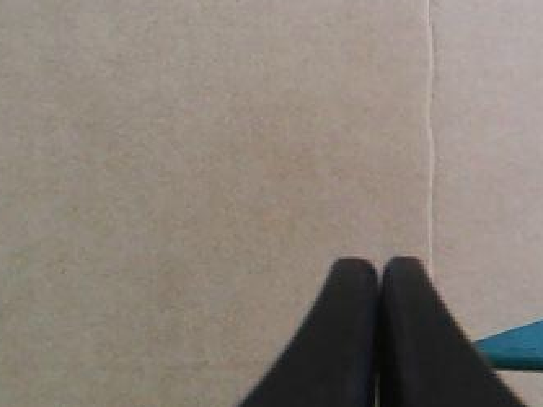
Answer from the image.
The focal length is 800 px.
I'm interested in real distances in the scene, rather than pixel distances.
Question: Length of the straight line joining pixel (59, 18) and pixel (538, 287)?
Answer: The distance is about 0.141m.

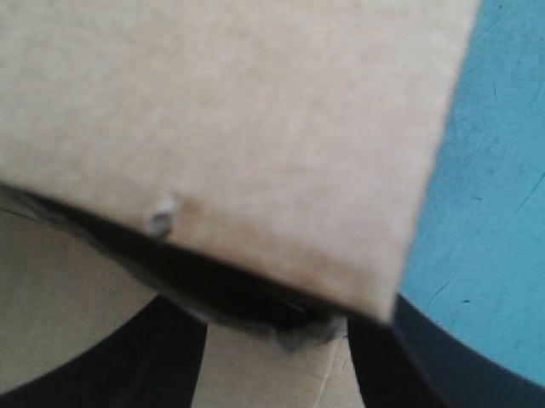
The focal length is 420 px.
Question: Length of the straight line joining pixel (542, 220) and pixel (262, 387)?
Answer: The distance is about 0.174m.

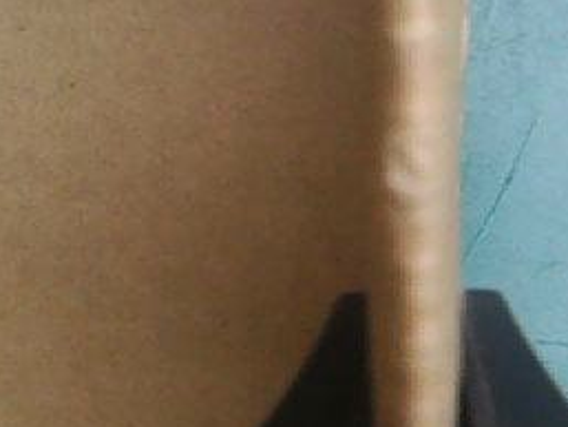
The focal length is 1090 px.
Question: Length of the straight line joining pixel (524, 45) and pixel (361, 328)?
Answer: The distance is about 0.194m.

